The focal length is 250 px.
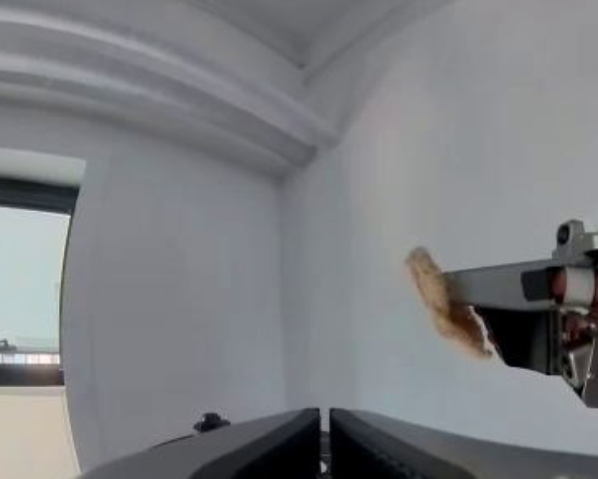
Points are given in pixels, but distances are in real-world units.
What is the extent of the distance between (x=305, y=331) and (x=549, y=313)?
1137 millimetres

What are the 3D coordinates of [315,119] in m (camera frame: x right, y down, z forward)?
(0.072, -0.584, 1.175)

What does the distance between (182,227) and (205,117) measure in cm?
51.6

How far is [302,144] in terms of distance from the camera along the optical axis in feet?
4.486

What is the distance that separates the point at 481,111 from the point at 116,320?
1.597 m

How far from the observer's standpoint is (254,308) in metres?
1.256

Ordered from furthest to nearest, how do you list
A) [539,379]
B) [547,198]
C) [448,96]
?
[448,96], [547,198], [539,379]

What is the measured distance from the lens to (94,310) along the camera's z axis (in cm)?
81.6

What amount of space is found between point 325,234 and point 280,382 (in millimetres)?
830

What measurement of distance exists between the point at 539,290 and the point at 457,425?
2.638 ft

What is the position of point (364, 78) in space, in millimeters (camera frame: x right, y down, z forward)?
(332, -882, 1234)

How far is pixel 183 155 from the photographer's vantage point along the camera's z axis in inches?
49.79

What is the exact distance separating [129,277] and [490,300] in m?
1.172

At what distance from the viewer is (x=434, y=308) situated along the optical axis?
0.148m

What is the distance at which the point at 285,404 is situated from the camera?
1161 mm

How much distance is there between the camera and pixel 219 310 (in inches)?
45.03

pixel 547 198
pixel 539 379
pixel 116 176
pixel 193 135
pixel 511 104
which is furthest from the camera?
pixel 193 135

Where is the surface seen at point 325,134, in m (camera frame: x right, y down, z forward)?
(0.127, -0.544, 1.256)

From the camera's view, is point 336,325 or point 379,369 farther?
point 336,325

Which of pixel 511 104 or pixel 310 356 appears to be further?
pixel 310 356

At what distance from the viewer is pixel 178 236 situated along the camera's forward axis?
113.5 cm

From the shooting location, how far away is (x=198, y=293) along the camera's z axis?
3.627ft

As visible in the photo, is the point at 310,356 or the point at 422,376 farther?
the point at 310,356
